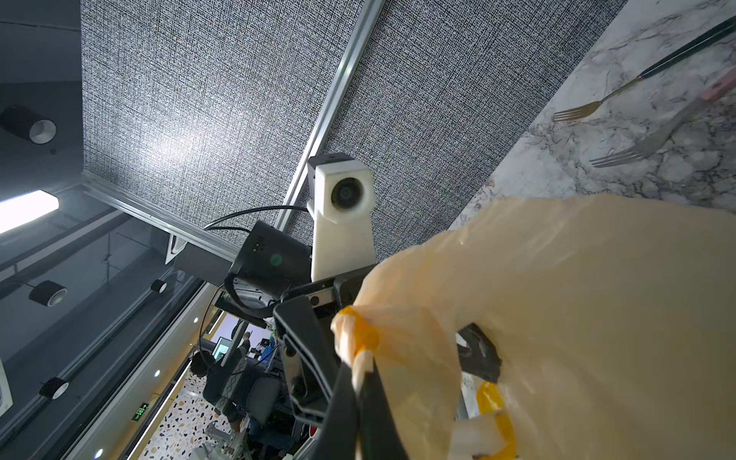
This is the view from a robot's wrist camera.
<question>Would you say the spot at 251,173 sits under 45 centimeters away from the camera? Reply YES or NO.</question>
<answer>NO</answer>
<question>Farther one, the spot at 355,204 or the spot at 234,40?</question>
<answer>the spot at 234,40</answer>
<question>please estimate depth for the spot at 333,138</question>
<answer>64 centimeters</answer>
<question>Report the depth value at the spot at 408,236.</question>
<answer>75 centimeters</answer>
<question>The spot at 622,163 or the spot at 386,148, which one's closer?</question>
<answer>the spot at 622,163</answer>
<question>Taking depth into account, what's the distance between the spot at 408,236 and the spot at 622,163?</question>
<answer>47 centimeters</answer>
